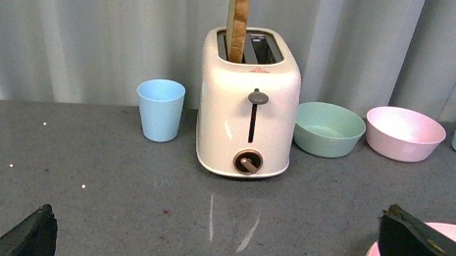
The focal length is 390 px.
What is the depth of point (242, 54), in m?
0.560
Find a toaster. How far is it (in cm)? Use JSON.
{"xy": [250, 97], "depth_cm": 47.1}
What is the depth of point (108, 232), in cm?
47.8
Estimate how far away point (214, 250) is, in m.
0.458
